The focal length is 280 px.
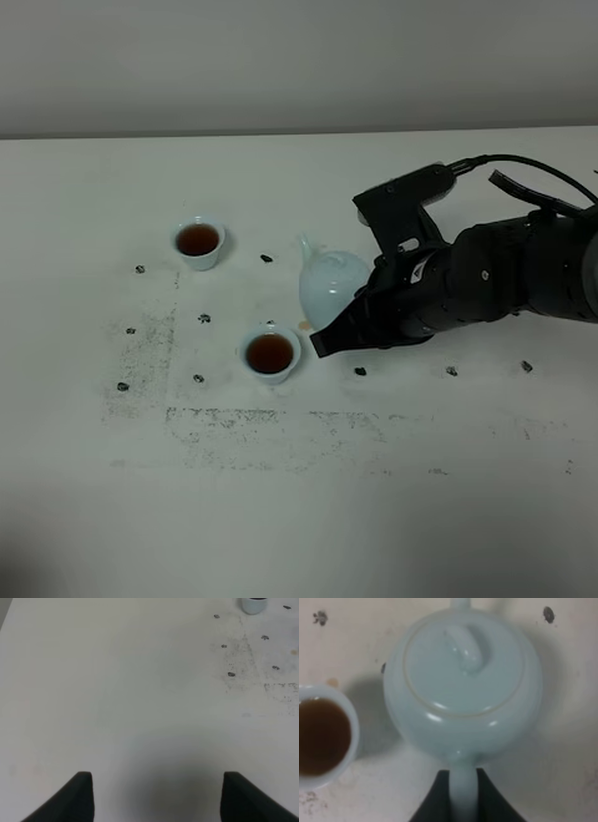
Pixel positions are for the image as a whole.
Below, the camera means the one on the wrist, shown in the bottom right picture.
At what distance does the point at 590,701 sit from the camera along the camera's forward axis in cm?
18.4

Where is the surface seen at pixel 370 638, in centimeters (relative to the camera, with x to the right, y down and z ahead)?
(-5.7, -5.2, 20.7)

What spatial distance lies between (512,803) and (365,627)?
0.158m

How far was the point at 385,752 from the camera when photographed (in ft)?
0.626

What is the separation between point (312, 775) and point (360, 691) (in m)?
0.068

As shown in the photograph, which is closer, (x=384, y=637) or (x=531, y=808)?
(x=531, y=808)

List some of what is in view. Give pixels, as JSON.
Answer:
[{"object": "teapot", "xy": [462, 686]}]

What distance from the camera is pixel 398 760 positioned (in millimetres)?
189

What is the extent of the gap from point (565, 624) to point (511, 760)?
0.099 meters

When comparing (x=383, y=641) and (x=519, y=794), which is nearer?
(x=519, y=794)

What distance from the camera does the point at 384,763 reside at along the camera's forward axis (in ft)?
0.621

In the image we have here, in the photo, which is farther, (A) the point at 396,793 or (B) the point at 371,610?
(B) the point at 371,610

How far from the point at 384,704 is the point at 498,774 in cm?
9.0

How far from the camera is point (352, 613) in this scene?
0.697 feet

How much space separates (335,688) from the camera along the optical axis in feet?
0.666

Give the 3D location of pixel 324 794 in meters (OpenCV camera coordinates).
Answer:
(-0.083, 0.056, 0.189)

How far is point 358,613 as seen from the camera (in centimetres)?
21.2

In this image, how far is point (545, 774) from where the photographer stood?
17.8cm
